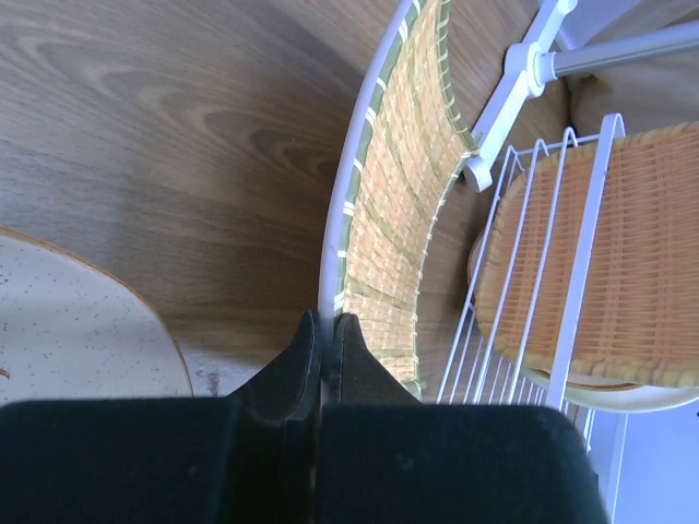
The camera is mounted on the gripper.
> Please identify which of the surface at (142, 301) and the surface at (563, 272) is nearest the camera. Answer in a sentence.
Pretty sure it's the surface at (142, 301).
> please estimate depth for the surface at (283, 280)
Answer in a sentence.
Its depth is about 246 mm.
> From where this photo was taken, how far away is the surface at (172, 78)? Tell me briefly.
Roughly 190 mm from the viewpoint.
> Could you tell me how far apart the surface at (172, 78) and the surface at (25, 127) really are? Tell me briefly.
63 mm or so.
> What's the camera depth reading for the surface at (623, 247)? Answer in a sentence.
The camera is 314 mm from the surface at (623, 247).
